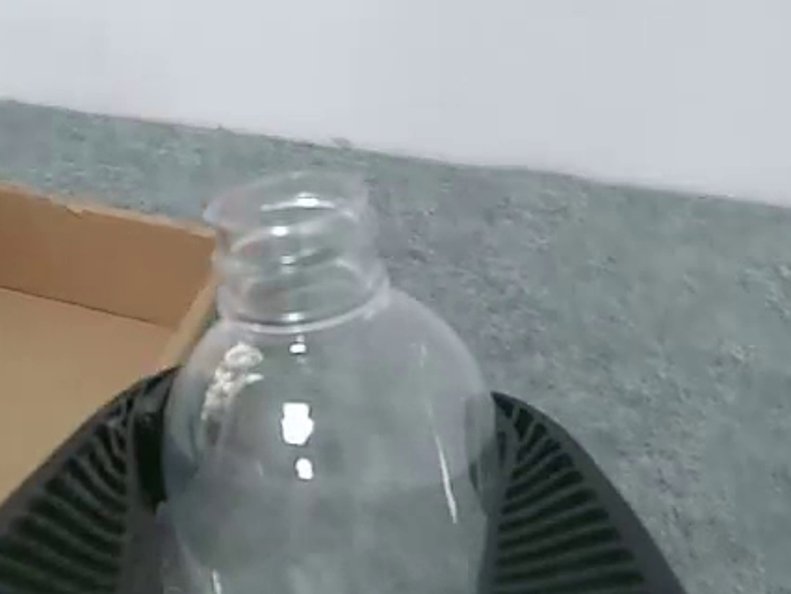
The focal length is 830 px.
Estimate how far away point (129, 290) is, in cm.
34.0
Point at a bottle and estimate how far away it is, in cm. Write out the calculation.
Location: (329, 450)
Endpoints: (164, 422), (492, 422)
Apparent span = 492 - 164 = 328 px
True span ≈ 4.5 cm
Distance = focal length × true span / apparent span = 830 × 4.5 / 328 = 11.4 cm
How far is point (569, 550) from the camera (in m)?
0.091
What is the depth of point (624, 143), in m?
0.475
